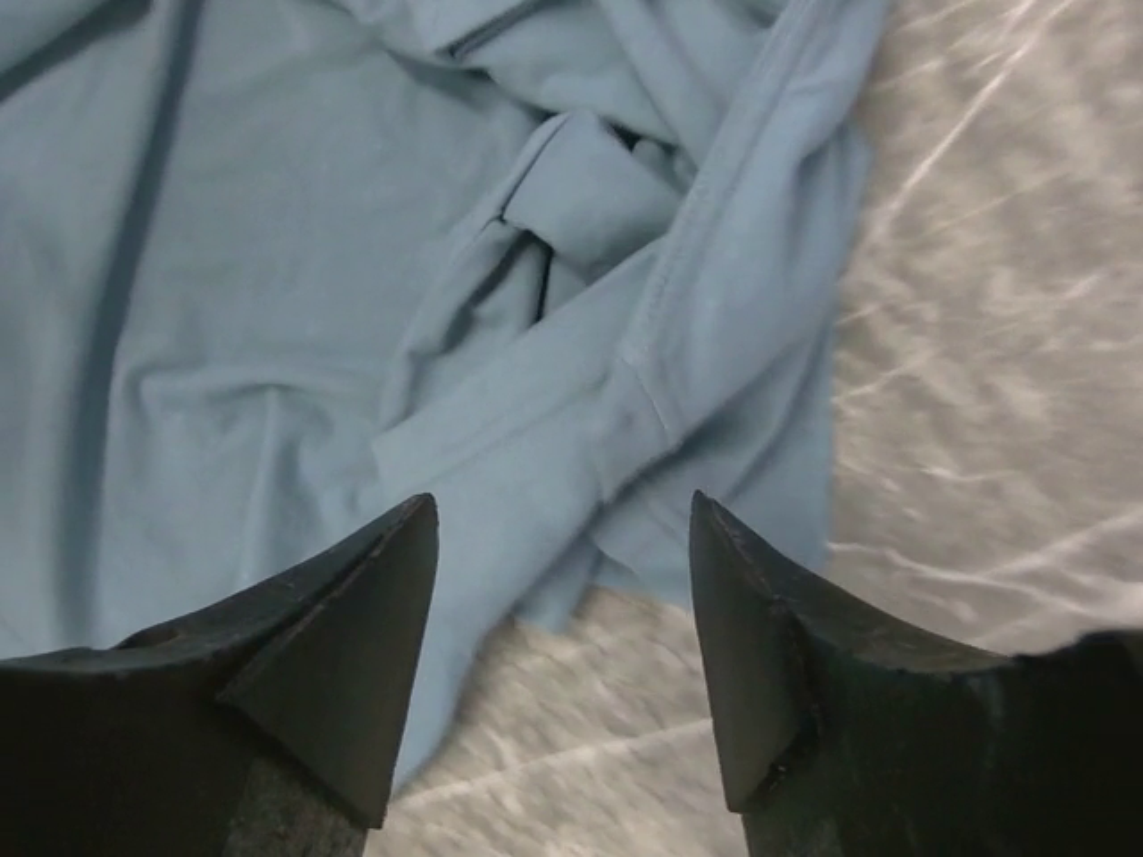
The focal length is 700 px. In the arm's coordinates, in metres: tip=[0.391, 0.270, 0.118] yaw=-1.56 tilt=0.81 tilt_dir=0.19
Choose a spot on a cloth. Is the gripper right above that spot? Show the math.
Cloth: pixel (347, 257)
Spot straight below the gripper: (603, 473)
Offset right in the image ≈ -0.110 m
Offset up in the image ≈ 0.073 m
Image right, in the arm's axes = (cos(yaw), sin(yaw)) = (cos(-1.56), sin(-1.56)) = (0.011, -1.000)
Image up, in the arm's axes = (-sin(yaw), cos(yaw)) = (1.000, 0.011)
Move = offset right × image right + offset up × image up = -0.110 × (0.011, -1.000) + 0.073 × (1.000, 0.011) = (0.072, 0.111) m
New position = tip + move = (0.391, 0.270) + (0.072, 0.111) = (0.463, 0.381) m
Distance to move = √(0.072² + 0.111²) = 0.132 m
Lined up (within 0.02 m)? 0.132 ≥ 0.02, so no
